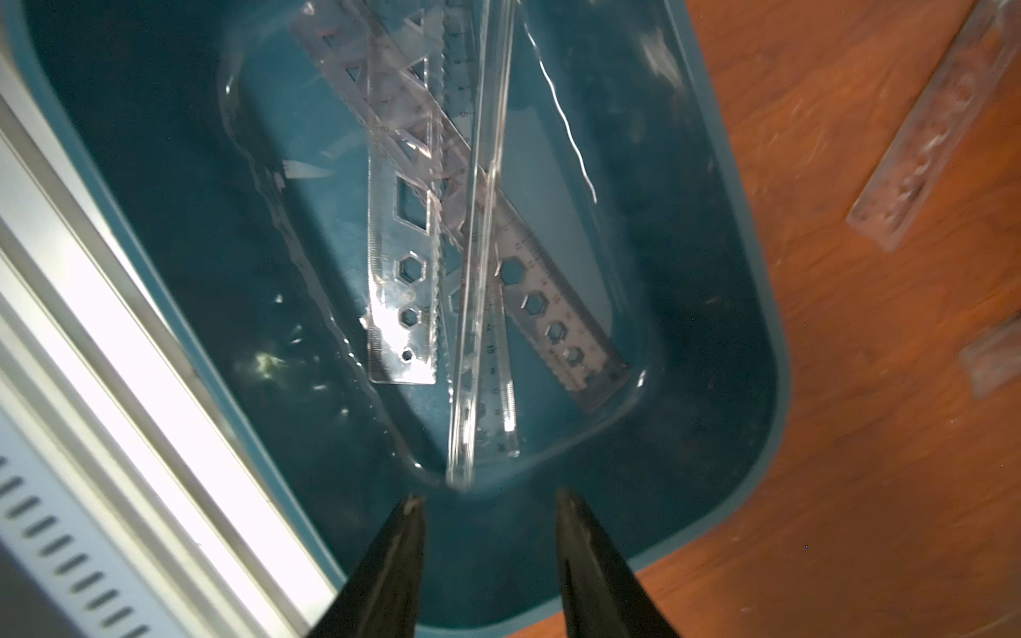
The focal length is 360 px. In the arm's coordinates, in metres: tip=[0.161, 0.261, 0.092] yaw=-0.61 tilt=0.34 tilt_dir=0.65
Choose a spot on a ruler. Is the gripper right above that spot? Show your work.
Ruler: pixel (547, 311)
Spot straight below the gripper: (481, 401)
Gap right in the picture ≈ 0.031 m
Gap up in the picture ≈ 0.041 m
Picture right, in the arm's axes = (cos(yaw), sin(yaw)) = (cos(-0.61), sin(-0.61)) = (0.820, -0.573)
Picture up, in the arm's axes = (-sin(yaw), cos(yaw)) = (0.573, 0.820)
Move = gap right × picture right + gap up × picture up = 0.031 × (0.820, -0.573) + 0.041 × (0.573, 0.820) = (0.049, 0.016) m
Target = tip + move = (0.161, 0.261) + (0.049, 0.016) = (0.210, 0.277) m
Distance to move = √(0.049² + 0.016²) = 0.052 m
Lined up (within 0.02 m)? 0.052 ≥ 0.02, so no
